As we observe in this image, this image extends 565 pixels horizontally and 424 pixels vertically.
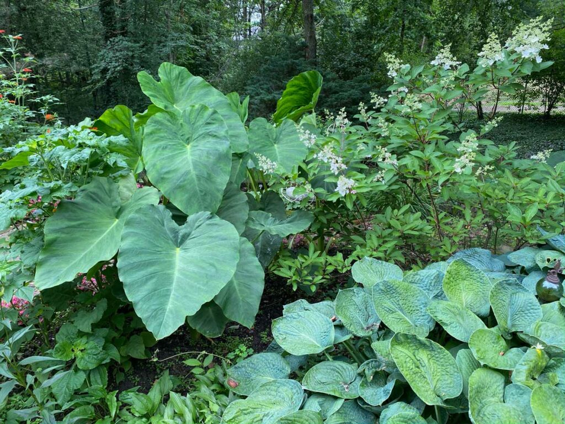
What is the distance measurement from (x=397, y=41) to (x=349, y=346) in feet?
18.3

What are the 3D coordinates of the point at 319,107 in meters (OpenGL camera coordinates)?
(0.55, 1.58, -5.42)

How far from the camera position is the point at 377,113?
191 cm

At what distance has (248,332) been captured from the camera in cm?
180

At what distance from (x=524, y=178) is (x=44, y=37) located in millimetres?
7383

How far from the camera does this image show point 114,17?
20.7 feet

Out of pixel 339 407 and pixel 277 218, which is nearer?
pixel 339 407

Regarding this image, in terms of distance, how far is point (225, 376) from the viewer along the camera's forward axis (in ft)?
4.86

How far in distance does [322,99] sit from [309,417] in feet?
16.2

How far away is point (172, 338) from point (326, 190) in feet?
3.54

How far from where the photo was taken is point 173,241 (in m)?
1.37

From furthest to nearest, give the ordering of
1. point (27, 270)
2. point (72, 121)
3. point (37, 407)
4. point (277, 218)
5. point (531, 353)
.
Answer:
point (72, 121) > point (277, 218) > point (27, 270) > point (37, 407) > point (531, 353)

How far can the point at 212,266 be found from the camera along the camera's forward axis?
4.10ft

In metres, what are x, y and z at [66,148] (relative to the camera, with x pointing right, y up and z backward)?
(-0.88, 0.26, -1.46)

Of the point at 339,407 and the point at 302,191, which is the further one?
the point at 302,191

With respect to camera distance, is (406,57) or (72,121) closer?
(406,57)

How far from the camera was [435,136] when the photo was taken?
1.54m

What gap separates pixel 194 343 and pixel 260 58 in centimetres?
519

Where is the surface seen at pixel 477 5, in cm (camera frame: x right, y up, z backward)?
(296, 314, -545)

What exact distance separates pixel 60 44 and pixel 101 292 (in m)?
6.48

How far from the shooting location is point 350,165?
168cm

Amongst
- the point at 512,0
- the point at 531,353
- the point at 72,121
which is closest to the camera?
the point at 531,353

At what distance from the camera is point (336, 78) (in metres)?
5.55
